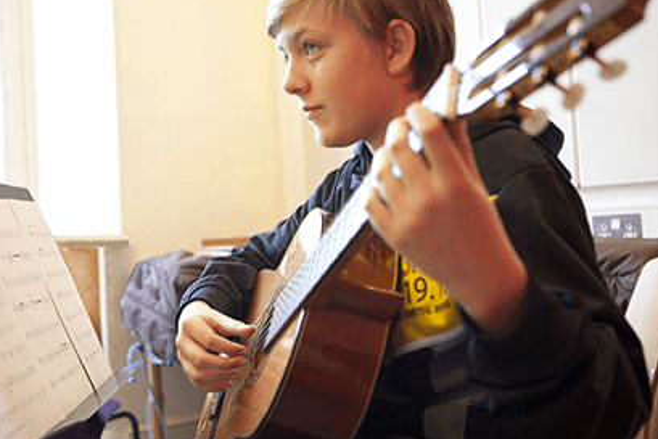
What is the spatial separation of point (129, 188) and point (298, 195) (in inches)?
28.4

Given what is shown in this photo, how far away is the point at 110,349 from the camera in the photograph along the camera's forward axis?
273cm

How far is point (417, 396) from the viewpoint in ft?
2.79

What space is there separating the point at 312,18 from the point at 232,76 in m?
2.13

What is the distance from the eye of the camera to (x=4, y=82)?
2.90 metres

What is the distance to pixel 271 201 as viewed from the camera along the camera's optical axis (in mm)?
3161

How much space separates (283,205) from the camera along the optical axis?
125 inches

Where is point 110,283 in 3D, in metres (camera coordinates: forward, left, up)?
(2.74, 0.84, -0.25)

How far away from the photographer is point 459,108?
0.61 m

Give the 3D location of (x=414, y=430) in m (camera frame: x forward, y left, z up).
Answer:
(0.84, -0.10, -0.24)

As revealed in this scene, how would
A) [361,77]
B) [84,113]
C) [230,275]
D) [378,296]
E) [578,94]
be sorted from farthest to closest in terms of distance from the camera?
[84,113]
[230,275]
[361,77]
[378,296]
[578,94]

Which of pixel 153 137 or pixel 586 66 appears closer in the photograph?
pixel 586 66

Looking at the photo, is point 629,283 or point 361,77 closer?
point 361,77

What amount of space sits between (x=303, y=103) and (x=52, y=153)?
2196 millimetres

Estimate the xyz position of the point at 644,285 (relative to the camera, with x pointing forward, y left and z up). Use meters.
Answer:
(1.03, -0.43, -0.09)

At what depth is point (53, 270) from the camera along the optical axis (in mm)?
1065

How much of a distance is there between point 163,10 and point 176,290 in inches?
50.6

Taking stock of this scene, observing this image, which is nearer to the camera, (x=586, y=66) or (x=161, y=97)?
(x=586, y=66)

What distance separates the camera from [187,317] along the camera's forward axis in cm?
117

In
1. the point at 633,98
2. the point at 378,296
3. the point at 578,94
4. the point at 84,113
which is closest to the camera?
the point at 578,94

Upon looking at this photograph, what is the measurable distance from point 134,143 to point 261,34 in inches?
30.3

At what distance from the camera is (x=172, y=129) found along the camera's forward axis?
2.91 metres

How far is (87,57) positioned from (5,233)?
2086 millimetres
